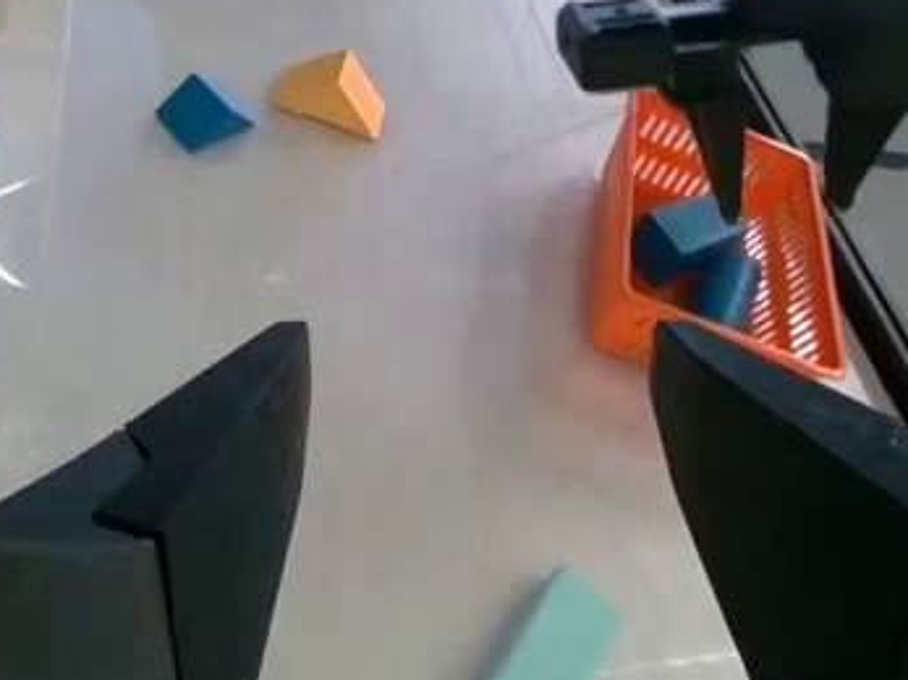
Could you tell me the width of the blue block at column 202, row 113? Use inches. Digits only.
1.3
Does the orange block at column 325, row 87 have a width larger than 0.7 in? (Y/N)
Y.
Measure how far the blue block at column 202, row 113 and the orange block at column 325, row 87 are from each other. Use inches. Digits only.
2.5
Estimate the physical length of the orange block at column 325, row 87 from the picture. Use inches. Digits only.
2.1
